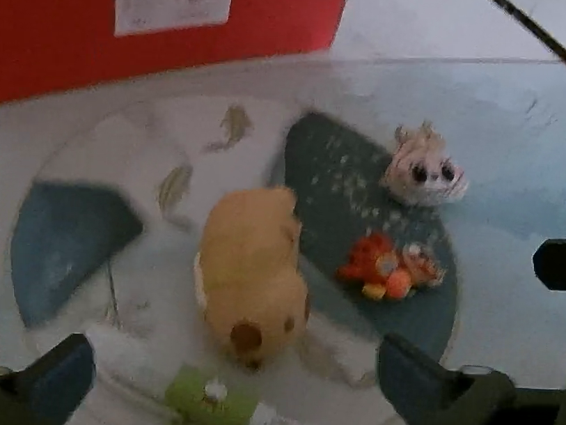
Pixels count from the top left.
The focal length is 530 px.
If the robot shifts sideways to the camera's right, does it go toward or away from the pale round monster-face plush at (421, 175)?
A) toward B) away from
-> A
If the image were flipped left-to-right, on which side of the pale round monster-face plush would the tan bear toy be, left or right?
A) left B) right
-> B
